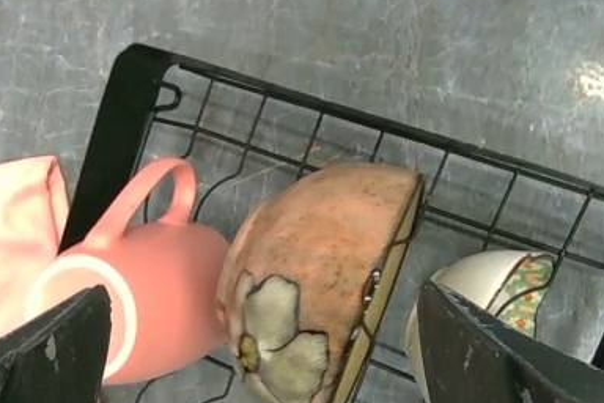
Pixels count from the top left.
Which side, left or right, should the arm veer to deliberately nudge the pink mug?
[A] left
[B] right
-> A
Which side of the pink mug would you tap to send it away from the middle of the picture, right or left?
[A] right
[B] left
-> A
